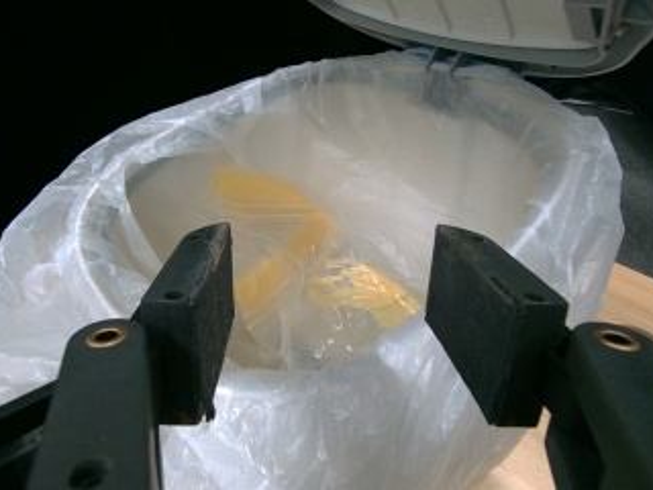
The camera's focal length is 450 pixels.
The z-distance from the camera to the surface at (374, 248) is 31.2 centimetres.
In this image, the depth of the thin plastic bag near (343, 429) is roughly 11.4 centimetres.
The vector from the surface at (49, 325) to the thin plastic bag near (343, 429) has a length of 12.1 centimetres.
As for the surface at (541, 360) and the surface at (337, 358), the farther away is the surface at (337, 358).
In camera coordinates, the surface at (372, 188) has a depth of 30.8 centimetres.
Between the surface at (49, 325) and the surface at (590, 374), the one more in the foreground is the surface at (590, 374).
